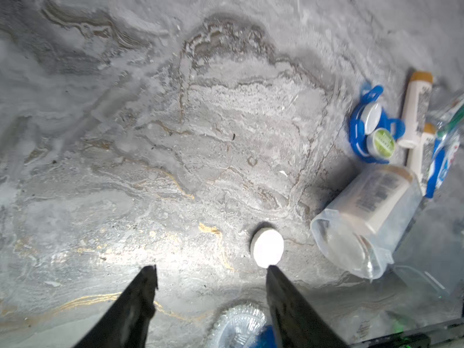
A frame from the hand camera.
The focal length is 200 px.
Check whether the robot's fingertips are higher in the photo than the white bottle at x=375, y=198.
no
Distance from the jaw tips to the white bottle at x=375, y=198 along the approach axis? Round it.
about 12 cm
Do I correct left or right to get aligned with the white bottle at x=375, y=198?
right
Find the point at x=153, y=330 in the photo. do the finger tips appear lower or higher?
higher
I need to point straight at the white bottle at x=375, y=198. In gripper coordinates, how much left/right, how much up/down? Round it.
right by 19 cm, then down by 4 cm
